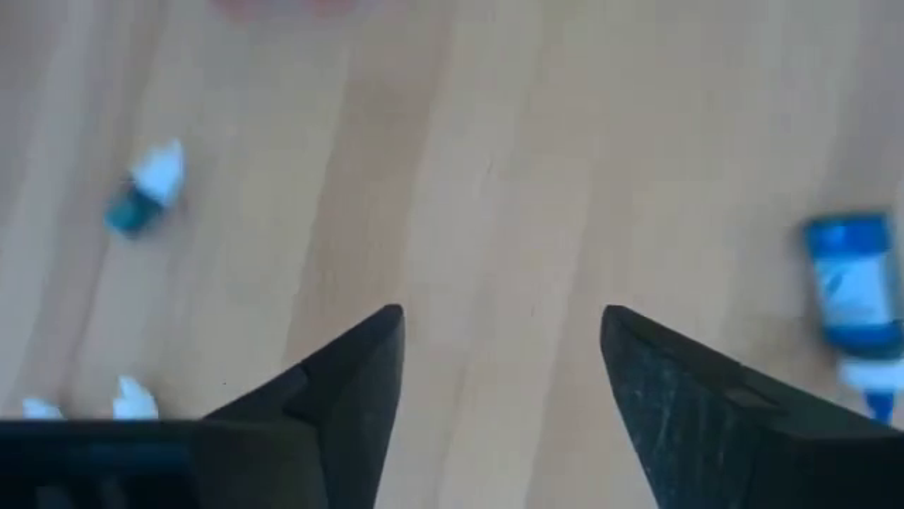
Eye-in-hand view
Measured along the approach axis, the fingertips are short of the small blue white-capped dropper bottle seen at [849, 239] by 13.0 centimeters.
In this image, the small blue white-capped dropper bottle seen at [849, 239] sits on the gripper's right.
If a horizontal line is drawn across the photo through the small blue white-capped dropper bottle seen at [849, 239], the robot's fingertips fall below it.
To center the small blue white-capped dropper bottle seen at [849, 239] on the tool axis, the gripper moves 19.9 centimeters to the right and 2.1 centimeters down.
